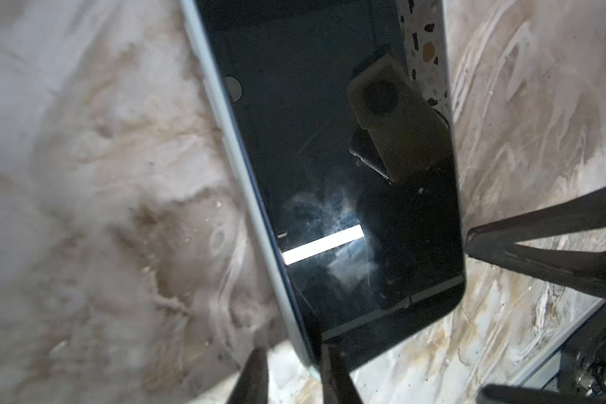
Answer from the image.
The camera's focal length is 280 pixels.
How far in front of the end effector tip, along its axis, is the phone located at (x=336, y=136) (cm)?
Along where the gripper points, the separation between its tips and the phone located at (x=336, y=136) is 2.4 cm.
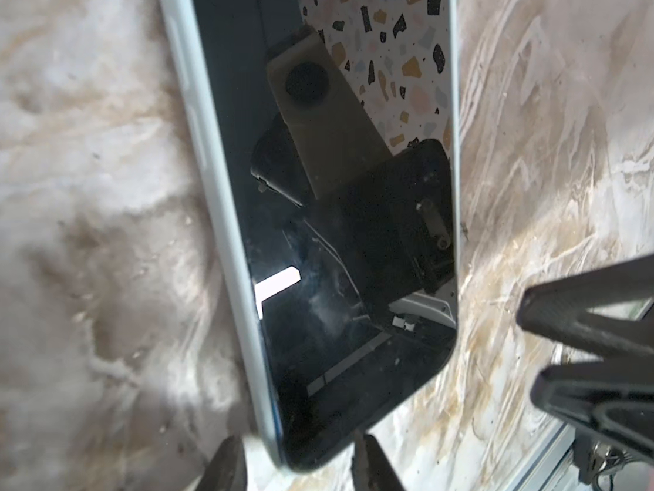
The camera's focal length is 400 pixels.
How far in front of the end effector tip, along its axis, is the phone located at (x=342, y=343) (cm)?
Along where the gripper points, the separation between its tips and the phone located at (x=342, y=343) is 2.1 cm.
